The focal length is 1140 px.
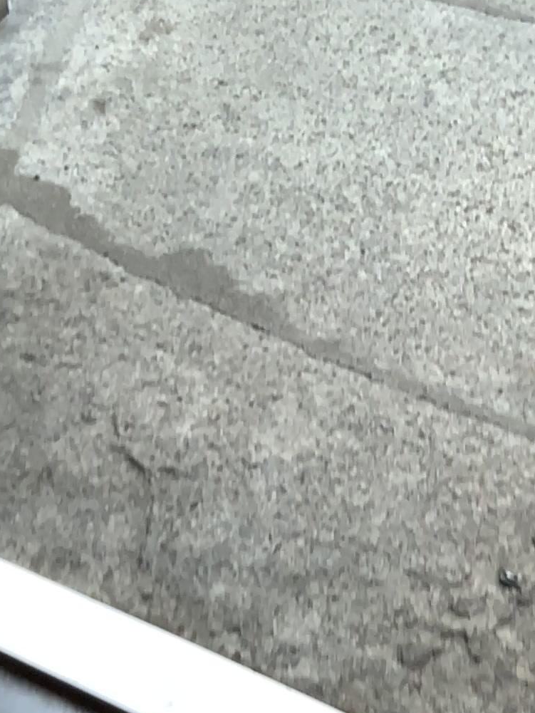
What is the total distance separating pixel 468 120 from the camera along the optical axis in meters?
2.22

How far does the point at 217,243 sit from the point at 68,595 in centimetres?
74

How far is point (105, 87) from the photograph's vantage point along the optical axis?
2.26 m

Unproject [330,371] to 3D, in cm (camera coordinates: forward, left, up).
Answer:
(175, -9, -2)

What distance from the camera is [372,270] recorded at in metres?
1.92

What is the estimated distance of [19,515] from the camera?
1.54 meters

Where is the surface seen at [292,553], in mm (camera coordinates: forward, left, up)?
(1515, -33, -260)

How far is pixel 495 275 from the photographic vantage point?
1926 millimetres

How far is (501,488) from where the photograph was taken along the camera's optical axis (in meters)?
1.62

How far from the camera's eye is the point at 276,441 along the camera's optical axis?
5.40 feet

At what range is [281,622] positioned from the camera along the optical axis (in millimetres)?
1440

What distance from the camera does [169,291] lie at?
73.4 inches

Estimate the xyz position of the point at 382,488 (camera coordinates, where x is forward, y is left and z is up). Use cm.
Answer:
(160, -16, -18)
